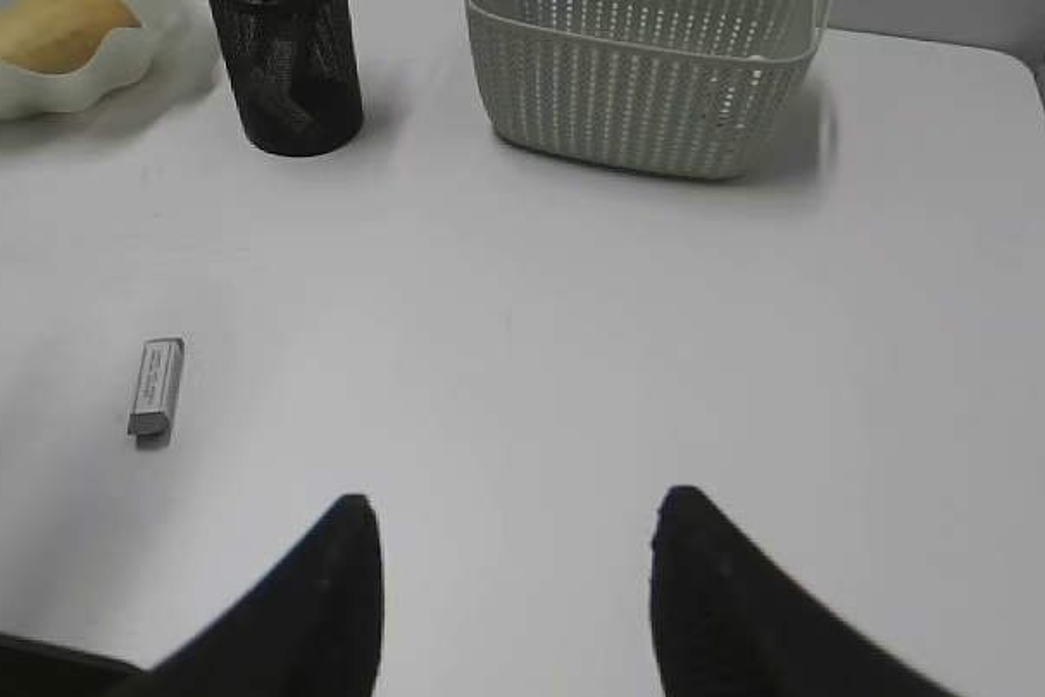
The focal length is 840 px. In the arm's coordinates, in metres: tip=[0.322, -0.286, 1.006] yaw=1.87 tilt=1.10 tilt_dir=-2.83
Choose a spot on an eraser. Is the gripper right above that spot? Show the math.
Eraser: at (156, 389)
Going straight down, the gripper lands: below the image
Gap right in the image ≈ -0.169 m
Gap up in the image ≈ 0.194 m
Image right, in the arm's axes = (cos(yaw), sin(yaw)) = (cos(1.87), sin(1.87)) = (-0.295, 0.956)
Image up, in the arm's axes = (-sin(yaw), cos(yaw)) = (-0.956, -0.295)
Move = gap right * image right + gap up * image up = -0.169 * (-0.295, 0.956) + 0.194 * (-0.956, -0.295) = (-0.136, -0.219) m
Goal = tip + move = (0.322, -0.286) + (-0.136, -0.219) = (0.186, -0.505) m
Distance to move = sqrt((-0.136)^2 + (-0.219)^2) = 0.258 m
Lined up (within 0.02 m)? 0.258 >= 0.02, so no
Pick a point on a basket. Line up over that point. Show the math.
Basket: at (638, 88)
Going straight down, the gripper lands: below the image
Gap right in the image ≈ 0.069 m
Gap up in the image ≈ 0.359 m
Image right, in the arm's axes = (cos(yaw), sin(yaw)) = (cos(1.87), sin(1.87)) = (-0.295, 0.956)
Image up, in the arm's axes = (-sin(yaw), cos(yaw)) = (-0.956, -0.295)
Move = gap right * image right + gap up * image up = 0.069 * (-0.295, 0.956) + 0.359 * (-0.956, -0.295) = (-0.364, -0.040) m
Goal = tip + move = (0.322, -0.286) + (-0.364, -0.040) = (-0.042, -0.326) m
Distance to move = sqrt((-0.364)^2 + (-0.040)^2) = 0.366 m
Lined up to begin with (within 0.02 m)? 0.366 >= 0.02, so no
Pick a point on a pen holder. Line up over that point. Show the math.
Pen holder: at (288, 78)
Going straight down, the gripper lands: below the image
Gap right in the image ≈ -0.128 m
Gap up in the image ≈ 0.386 m
Image right, in the arm's axes = (cos(yaw), sin(yaw)) = (cos(1.87), sin(1.87)) = (-0.295, 0.956)
Image up, in the arm's axes = (-sin(yaw), cos(yaw)) = (-0.956, -0.295)
Move = gap right * image right + gap up * image up = -0.128 * (-0.295, 0.956) + 0.386 * (-0.956, -0.295) = (-0.331, -0.236) m
Goal = tip + move = (0.322, -0.286) + (-0.331, -0.236) = (-0.009, -0.522) m
Distance to move = sqrt((-0.331)^2 + (-0.236)^2) = 0.407 m
Lined up to begin with (within 0.02 m)? 0.407 >= 0.02, so no
